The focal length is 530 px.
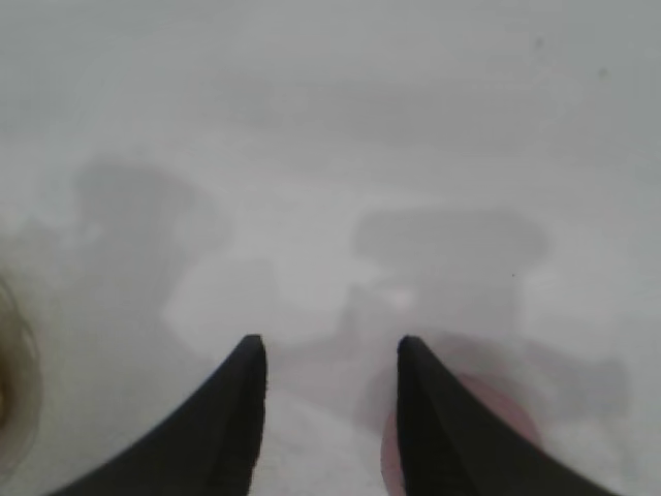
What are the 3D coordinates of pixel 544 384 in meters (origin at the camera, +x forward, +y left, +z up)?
(0.244, -0.096, -0.068)

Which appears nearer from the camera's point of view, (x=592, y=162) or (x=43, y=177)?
(x=592, y=162)

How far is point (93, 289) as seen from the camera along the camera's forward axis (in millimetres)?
306

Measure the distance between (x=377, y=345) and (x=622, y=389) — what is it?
110 mm

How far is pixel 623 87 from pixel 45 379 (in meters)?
0.341

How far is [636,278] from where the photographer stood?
0.790 feet

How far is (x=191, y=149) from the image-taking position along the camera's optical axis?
11.94 inches

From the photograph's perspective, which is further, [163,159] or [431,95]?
[163,159]

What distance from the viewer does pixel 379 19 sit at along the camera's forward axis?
0.944ft

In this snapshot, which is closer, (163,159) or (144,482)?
(144,482)

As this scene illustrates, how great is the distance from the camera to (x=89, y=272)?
0.308 m

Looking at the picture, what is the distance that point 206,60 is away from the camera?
30.9 cm

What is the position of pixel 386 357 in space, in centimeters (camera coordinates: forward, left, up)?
(26.2, -2.6, -5.9)

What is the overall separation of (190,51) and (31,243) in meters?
0.149

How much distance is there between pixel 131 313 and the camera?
298 millimetres

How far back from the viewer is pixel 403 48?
282mm

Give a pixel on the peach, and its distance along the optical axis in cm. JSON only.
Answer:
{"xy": [506, 408], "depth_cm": 24.6}
